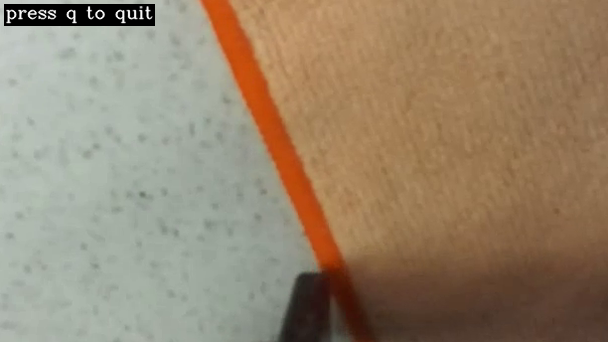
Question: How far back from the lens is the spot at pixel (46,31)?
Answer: Roughly 6.2 in

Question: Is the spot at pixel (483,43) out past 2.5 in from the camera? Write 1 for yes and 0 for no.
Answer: 1

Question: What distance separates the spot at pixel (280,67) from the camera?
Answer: Roughly 6.1 in

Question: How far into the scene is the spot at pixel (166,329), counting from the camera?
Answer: Roughly 6.9 in

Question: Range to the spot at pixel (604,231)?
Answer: Roughly 6.3 in

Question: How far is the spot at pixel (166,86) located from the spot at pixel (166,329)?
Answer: Roughly 2.3 in

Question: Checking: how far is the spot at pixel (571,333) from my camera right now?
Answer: Roughly 6.6 in

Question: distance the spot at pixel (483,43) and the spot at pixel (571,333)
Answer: Roughly 2.8 in

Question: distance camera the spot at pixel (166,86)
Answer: Roughly 6.3 in

